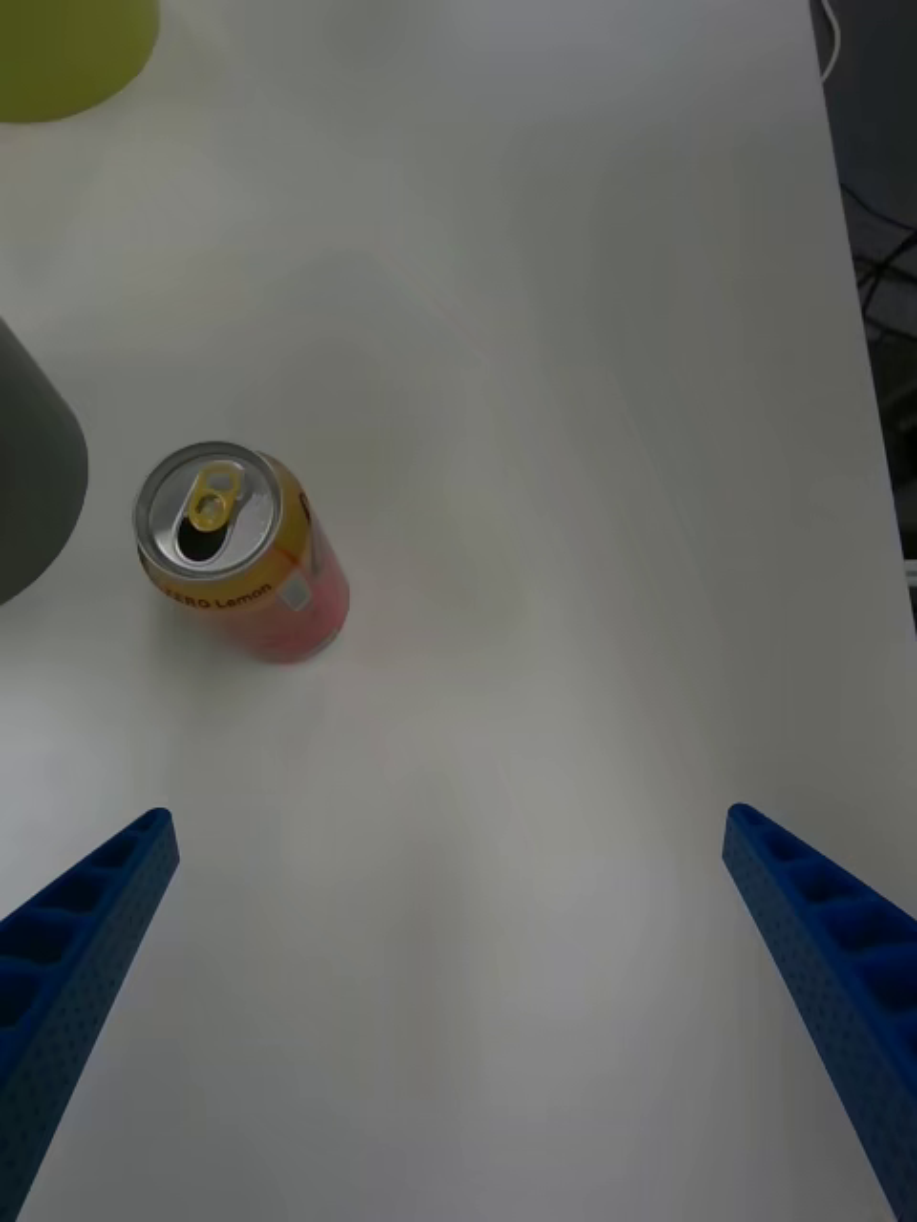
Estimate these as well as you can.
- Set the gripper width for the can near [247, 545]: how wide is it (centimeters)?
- About 6.1 cm, judging by the image.
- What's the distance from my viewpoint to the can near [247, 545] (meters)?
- The depth is 0.265 m.
